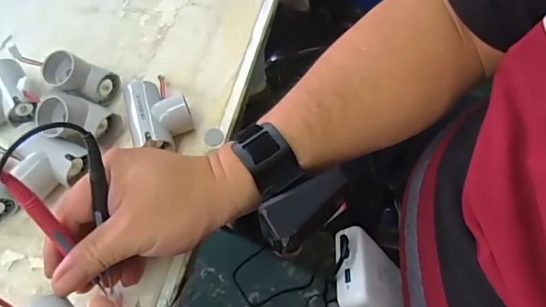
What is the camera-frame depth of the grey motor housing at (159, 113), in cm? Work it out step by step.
Edges: (159, 76), (159, 148)
Real size parallel to the image plane ≈ 6.7 cm
Size in the image = 148 - 76 = 72 px
Focal length ≈ 430 px
Depth = focal length × real size / size in the image = 430 × 6.7 / 72 = 40.0 cm
